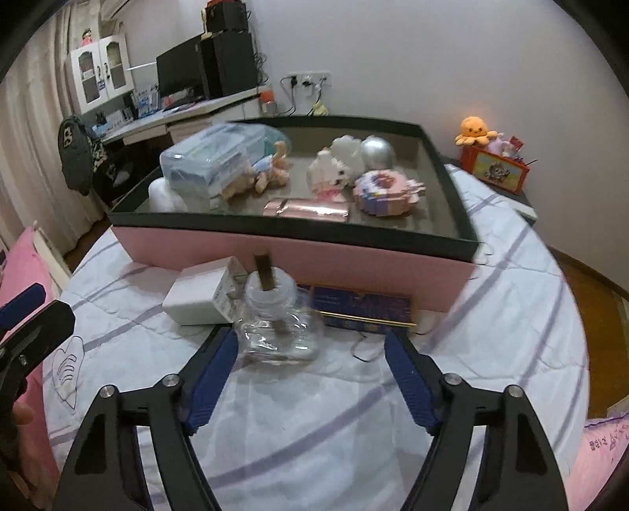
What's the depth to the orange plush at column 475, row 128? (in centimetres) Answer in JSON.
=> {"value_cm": 74.2}
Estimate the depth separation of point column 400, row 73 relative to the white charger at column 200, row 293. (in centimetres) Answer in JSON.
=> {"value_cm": 69.4}
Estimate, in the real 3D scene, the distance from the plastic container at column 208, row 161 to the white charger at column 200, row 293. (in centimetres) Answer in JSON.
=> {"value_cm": 11.0}
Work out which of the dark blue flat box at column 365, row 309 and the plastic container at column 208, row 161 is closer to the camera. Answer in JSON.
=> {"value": "dark blue flat box"}
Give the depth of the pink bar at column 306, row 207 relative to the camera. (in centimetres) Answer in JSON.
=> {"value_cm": 14.1}
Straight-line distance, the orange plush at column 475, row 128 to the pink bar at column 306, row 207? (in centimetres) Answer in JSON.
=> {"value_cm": 111.1}
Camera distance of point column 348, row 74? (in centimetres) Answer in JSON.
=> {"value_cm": 92.6}
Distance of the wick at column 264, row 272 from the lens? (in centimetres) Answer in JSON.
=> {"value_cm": 9.7}
